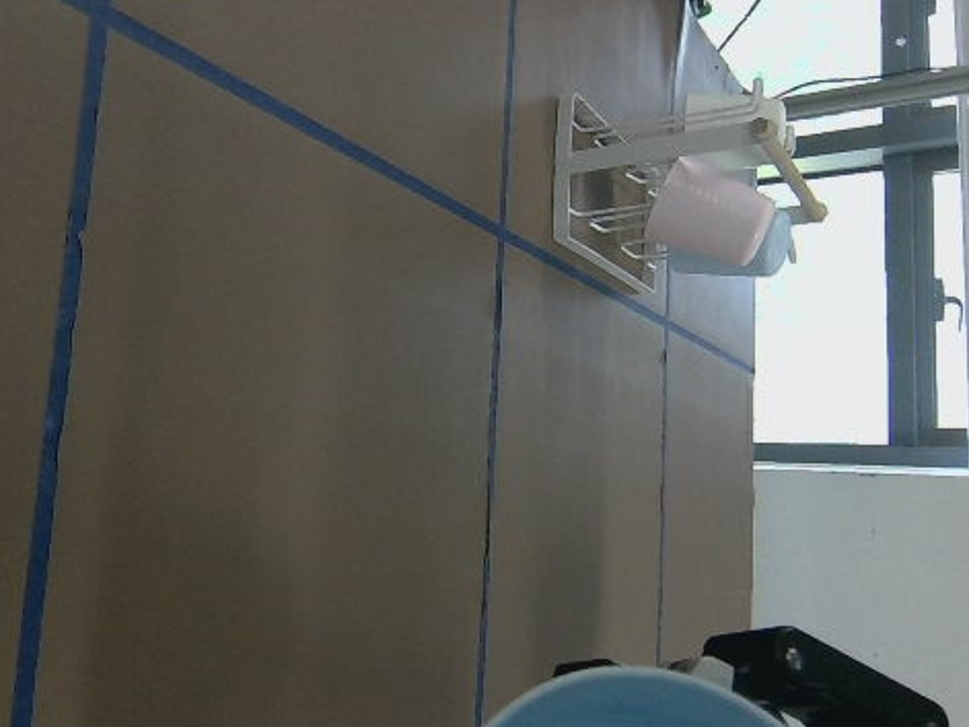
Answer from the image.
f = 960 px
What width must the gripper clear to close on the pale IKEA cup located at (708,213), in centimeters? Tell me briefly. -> Measured across, the pale IKEA cup located at (708,213) comes to 8.9 cm.
